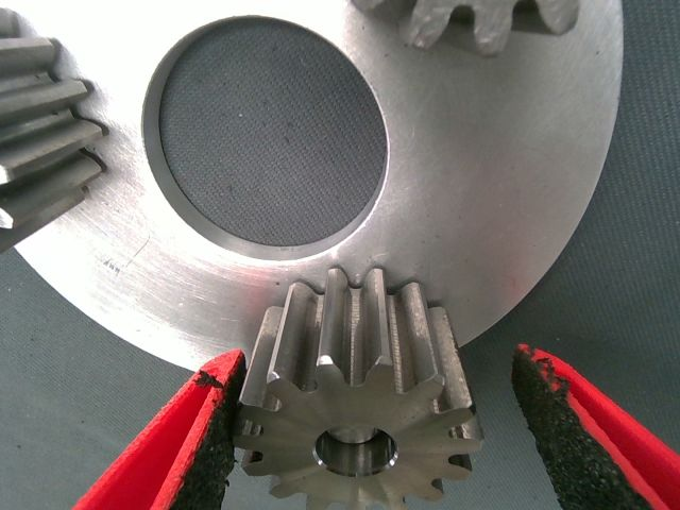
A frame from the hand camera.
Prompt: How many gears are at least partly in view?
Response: Three gears.

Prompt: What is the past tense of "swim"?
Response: The past tense of "swim" is "swam".

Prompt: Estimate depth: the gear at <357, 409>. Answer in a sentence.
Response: The camera depth at the gear at <357, 409> is 0.076 metres.

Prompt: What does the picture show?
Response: It shows toothed metal parts and a flat, silvery disc on a dark surface, with red and black gripper fingers near the bottom.

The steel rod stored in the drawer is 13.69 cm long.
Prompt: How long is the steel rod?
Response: The steel rod is 13.69 cm long.

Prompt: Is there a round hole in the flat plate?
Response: Yes, the flat plate has a round hole in it.

